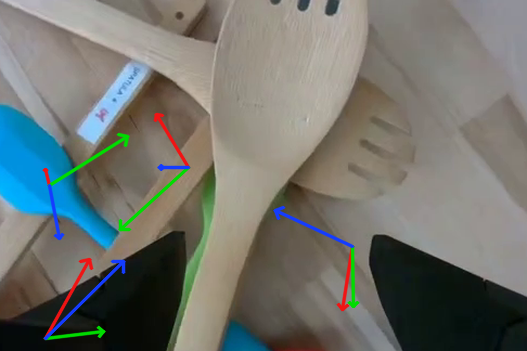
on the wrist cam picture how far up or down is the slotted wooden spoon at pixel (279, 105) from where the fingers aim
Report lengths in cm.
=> Nudge it 4.0 cm up.
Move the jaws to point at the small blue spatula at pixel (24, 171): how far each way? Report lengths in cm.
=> 11.7 cm left and 0.9 cm up to line up with the small blue spatula at pixel (24, 171).
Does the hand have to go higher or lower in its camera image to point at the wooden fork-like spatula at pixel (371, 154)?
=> Head up to aim at the wooden fork-like spatula at pixel (371, 154).
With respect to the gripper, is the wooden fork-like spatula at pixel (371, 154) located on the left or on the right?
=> Right, no doubt.
